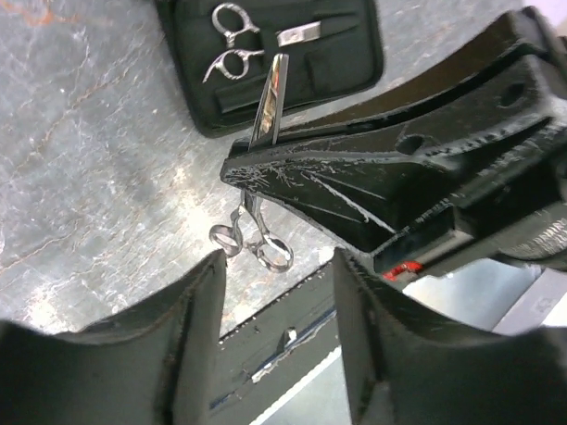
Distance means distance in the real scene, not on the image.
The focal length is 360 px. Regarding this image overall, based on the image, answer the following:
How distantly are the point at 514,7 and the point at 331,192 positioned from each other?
0.577 meters

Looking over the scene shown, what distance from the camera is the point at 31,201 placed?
0.250 metres

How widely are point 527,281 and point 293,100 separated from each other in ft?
2.276

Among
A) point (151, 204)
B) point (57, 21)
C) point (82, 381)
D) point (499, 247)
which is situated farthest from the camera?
point (151, 204)

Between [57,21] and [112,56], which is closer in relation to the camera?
[57,21]

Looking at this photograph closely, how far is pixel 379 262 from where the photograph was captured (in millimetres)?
171

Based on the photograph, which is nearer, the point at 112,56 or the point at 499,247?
the point at 499,247

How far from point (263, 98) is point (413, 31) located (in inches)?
14.04

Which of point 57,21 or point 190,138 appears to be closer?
point 57,21

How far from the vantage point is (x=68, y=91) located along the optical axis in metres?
0.249

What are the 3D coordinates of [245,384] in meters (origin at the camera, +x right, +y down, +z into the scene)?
(-0.040, 0.183, 0.385)

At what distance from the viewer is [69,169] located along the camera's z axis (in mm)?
259

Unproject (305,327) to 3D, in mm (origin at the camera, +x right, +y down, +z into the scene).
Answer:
(25, 132, 418)

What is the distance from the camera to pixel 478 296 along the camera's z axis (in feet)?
2.114

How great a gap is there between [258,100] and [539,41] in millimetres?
230

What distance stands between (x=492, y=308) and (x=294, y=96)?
1.950 feet

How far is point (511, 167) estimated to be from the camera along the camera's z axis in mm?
114

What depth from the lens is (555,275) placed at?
756 mm

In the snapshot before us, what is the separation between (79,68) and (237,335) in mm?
273

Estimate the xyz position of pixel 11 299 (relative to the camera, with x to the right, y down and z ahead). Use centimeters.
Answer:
(-19.3, 6.2, 25.5)

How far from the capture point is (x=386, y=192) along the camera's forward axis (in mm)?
152

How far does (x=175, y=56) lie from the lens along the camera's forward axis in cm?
27.7

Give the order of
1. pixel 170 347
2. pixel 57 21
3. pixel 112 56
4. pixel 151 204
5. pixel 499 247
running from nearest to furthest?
pixel 170 347
pixel 499 247
pixel 57 21
pixel 112 56
pixel 151 204
